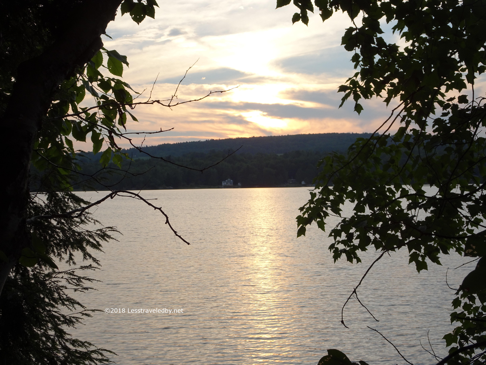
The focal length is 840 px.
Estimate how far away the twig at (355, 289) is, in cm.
370.0
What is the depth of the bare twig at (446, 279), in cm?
320.0
